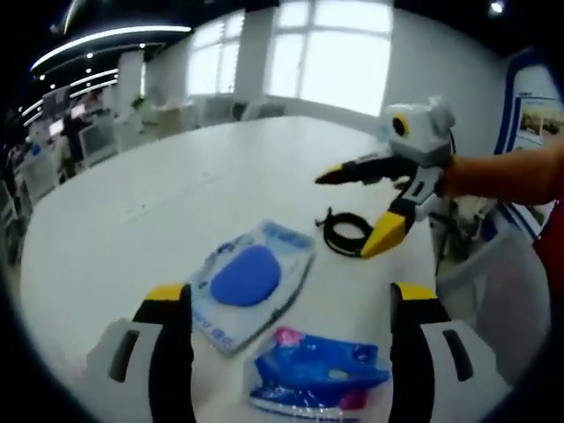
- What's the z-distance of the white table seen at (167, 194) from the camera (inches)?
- About 14.8in.
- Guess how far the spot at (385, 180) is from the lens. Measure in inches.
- About 24.5in.
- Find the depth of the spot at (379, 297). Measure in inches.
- About 9.2in.
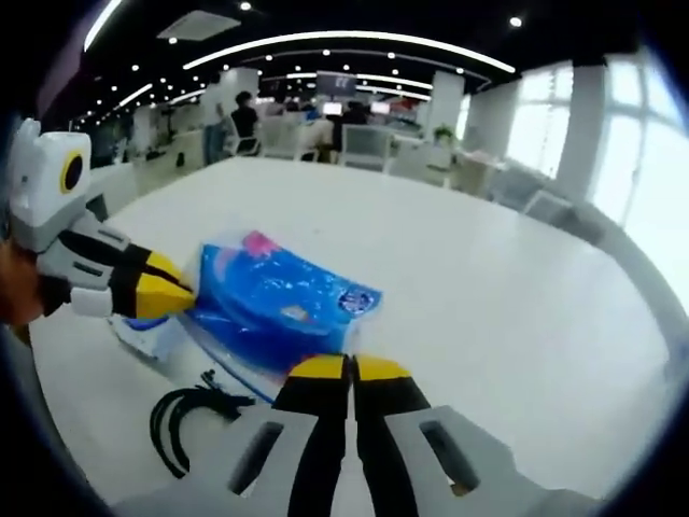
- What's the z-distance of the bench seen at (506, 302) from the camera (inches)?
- About 12.8in.
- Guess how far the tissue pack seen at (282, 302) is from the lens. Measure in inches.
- About 5.9in.
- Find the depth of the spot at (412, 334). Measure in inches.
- About 10.5in.
